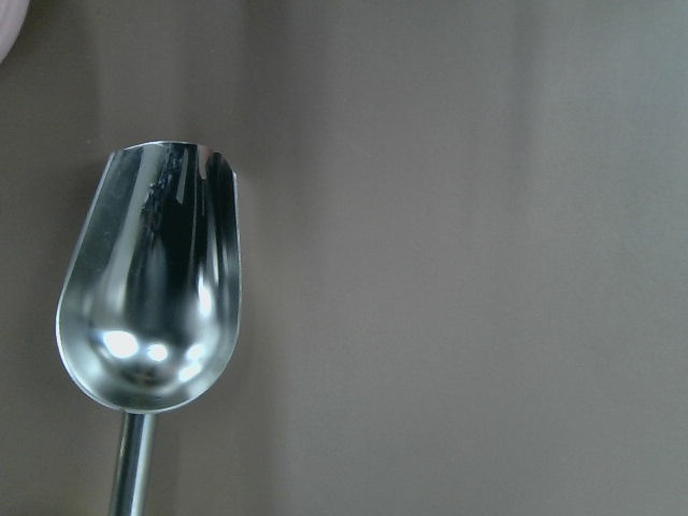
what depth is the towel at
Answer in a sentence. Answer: I can't find the towel in this picture.
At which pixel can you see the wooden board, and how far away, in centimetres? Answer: I don't see the wooden board anywhere in the frame.
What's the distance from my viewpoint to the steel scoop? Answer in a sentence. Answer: I'd estimate 27.3 centimeters.
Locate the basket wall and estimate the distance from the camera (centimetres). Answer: I can't see the basket wall here.
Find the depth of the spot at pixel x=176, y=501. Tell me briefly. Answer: 32.2 centimeters, roughly.
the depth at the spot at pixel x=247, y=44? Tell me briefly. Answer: Maybe 27.9 centimeters.
